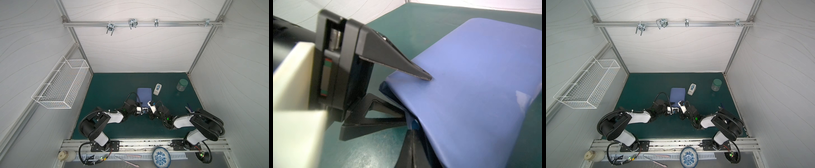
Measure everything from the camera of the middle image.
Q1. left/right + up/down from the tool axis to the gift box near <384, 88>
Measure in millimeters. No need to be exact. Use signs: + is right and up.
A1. (-37, 18)

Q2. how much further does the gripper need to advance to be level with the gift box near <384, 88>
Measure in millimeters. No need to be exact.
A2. 54

